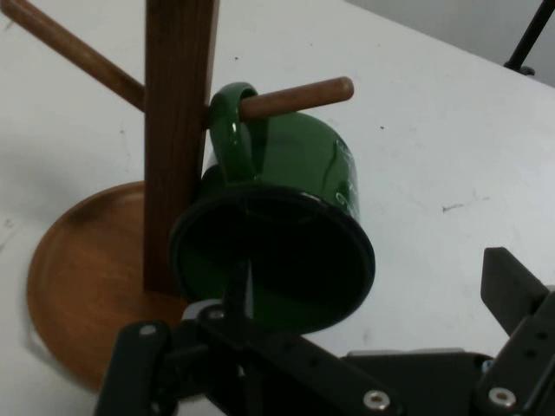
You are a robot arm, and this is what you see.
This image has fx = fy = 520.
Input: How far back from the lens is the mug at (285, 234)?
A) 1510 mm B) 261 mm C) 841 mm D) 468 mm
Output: B
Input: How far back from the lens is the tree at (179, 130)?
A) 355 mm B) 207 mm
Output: B
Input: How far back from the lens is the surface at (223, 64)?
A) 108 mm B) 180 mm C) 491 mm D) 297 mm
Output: C
